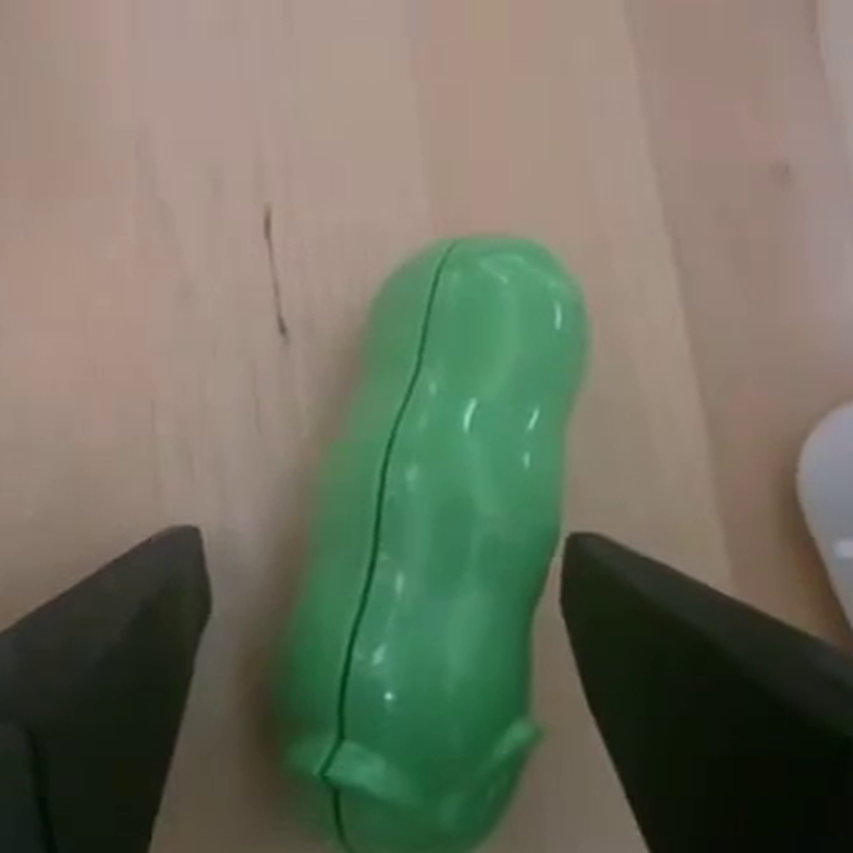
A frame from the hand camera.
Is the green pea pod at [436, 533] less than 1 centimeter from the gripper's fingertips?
nope
